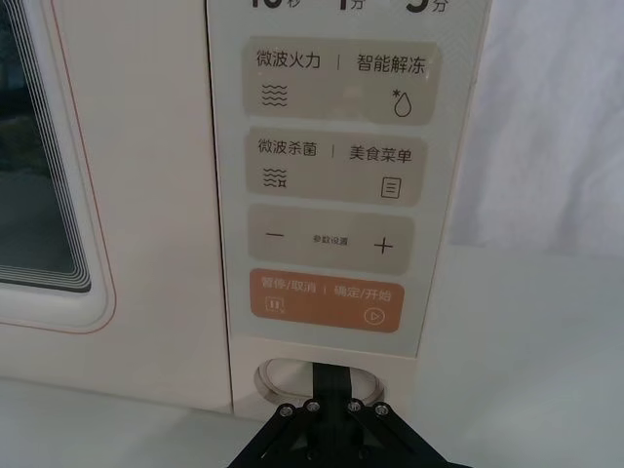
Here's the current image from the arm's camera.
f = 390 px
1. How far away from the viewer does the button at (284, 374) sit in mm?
169
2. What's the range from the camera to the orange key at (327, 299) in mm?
146
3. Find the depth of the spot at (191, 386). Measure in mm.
181
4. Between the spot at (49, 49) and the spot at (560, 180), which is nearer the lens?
spot at (49, 49)
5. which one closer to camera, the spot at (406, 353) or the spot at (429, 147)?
spot at (429, 147)
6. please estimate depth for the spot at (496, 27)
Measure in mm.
379
